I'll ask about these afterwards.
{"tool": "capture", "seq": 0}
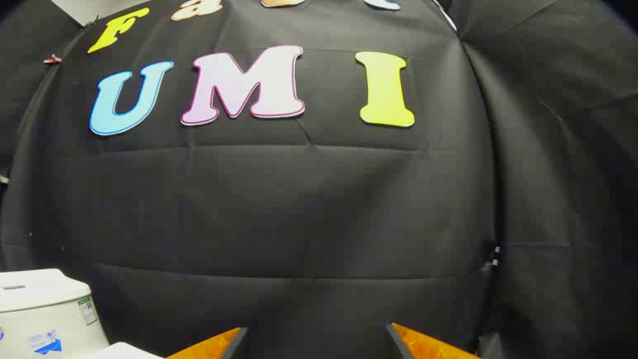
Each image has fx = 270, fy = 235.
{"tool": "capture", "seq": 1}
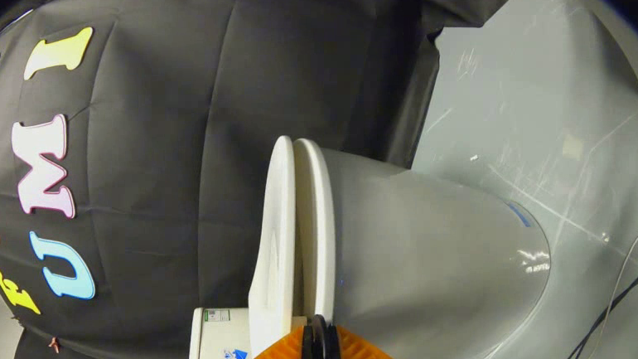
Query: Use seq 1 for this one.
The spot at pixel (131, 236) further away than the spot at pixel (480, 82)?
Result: yes
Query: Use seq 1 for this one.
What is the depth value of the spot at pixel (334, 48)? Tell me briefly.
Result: About 67.3 centimeters.
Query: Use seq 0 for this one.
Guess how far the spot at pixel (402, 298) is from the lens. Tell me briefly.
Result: About 64.3 centimeters from the camera.
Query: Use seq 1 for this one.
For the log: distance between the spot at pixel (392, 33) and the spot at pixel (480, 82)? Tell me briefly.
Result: My estimate is 35.1 centimeters.
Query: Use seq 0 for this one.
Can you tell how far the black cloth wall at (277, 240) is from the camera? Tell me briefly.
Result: About 66.0 centimeters from the camera.
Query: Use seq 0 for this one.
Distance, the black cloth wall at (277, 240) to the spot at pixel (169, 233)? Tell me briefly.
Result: About 30.2 centimeters, straight-line.
